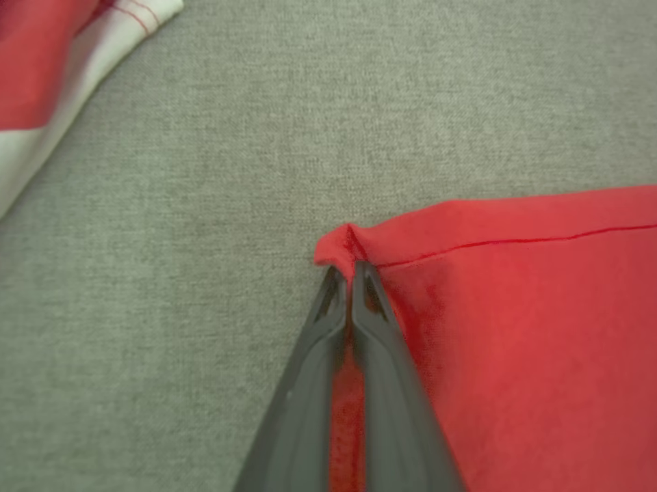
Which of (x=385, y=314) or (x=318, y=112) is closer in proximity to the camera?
(x=385, y=314)

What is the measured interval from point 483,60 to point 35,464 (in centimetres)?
17.5

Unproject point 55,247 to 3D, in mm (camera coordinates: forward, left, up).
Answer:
(95, 77, 0)

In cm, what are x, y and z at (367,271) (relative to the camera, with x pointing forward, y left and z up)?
(8.8, -1.0, -0.7)

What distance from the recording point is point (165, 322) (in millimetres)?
91

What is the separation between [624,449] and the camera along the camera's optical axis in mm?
86

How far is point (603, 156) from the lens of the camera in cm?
9.7

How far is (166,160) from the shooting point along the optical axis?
0.324 feet

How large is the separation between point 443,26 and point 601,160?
2.67 inches

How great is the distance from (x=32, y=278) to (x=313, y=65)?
10.3cm

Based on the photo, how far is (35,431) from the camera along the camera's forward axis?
0.09m

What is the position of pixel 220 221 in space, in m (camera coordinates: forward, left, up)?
(0.095, 0.030, 0.007)

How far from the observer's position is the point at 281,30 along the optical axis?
107mm

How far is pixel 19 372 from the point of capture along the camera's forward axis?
0.09 meters

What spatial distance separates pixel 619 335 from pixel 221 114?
135mm

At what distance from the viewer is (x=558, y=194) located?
96 millimetres

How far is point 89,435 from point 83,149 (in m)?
0.08

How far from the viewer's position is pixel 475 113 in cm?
10.0

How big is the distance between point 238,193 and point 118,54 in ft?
0.20

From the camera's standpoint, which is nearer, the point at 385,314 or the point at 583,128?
the point at 385,314
